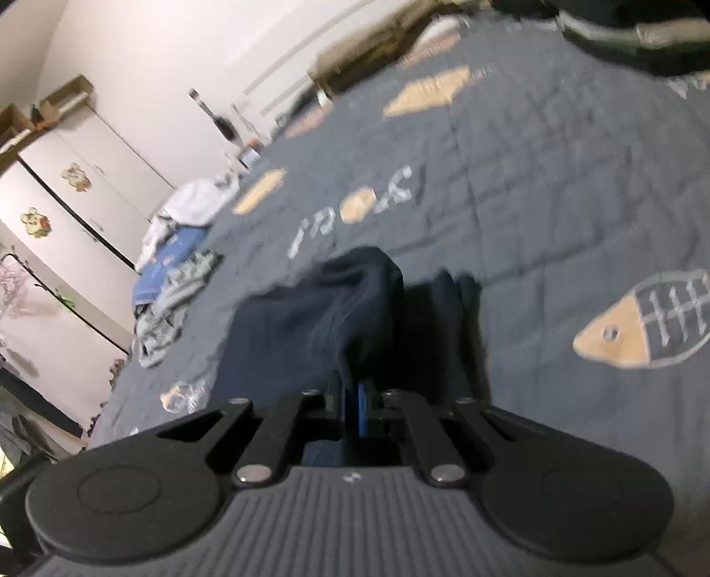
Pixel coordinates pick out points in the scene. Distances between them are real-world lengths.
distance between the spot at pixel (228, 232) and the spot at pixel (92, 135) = 85.0 in
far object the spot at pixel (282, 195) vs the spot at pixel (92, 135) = The spot at pixel (92, 135)
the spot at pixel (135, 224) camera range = 78.0 in
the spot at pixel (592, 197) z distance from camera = 7.8 in
